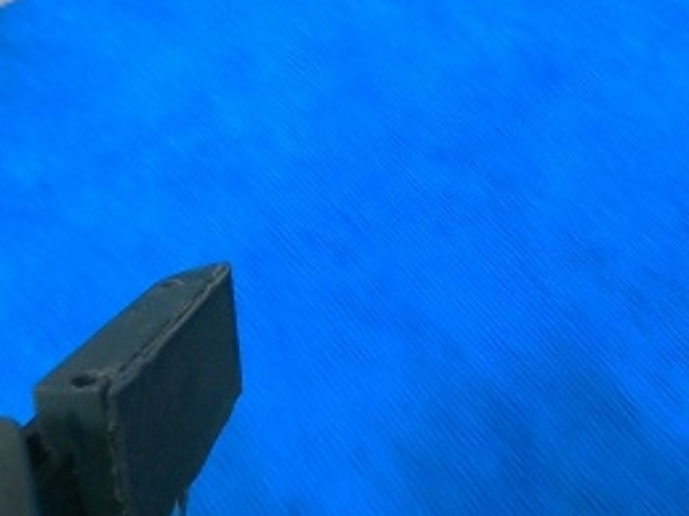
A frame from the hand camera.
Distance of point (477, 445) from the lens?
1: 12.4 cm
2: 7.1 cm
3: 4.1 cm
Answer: 1
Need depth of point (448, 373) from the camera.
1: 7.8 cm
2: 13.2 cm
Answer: 2
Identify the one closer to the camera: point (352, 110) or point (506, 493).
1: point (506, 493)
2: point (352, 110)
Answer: 1
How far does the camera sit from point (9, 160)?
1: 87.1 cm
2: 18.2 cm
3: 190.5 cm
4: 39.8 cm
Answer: 2
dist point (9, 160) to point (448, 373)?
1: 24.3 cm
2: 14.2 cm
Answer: 2
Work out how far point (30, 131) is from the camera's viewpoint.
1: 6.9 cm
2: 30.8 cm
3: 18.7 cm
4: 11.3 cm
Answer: 3
